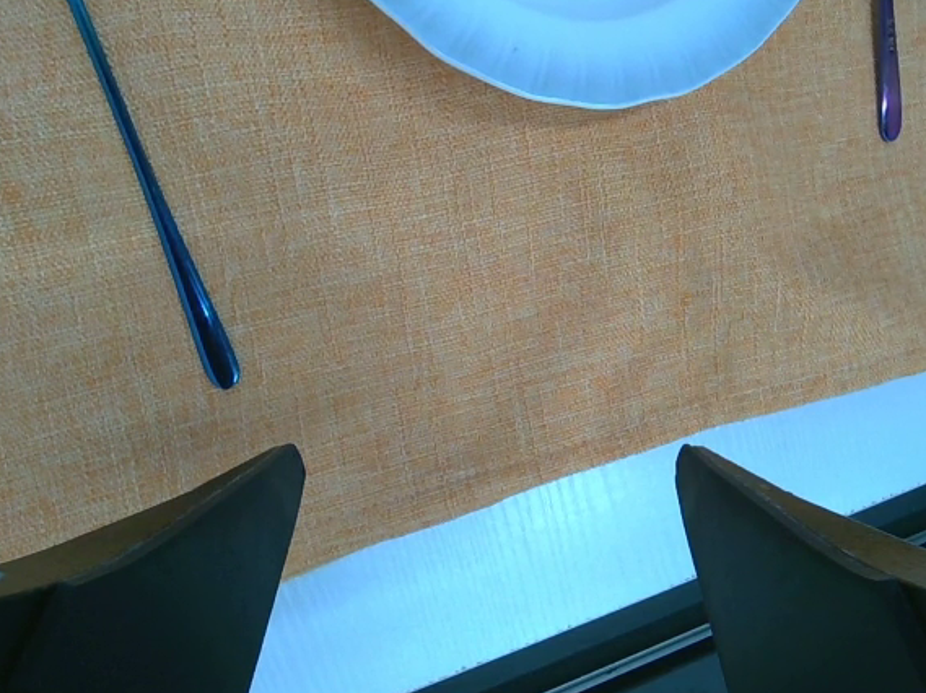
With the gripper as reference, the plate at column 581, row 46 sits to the right.
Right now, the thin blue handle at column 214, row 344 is 13.1 cm from the gripper tips.
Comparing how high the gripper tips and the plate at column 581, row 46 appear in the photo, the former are lower.
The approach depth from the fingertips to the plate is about 14.8 cm.
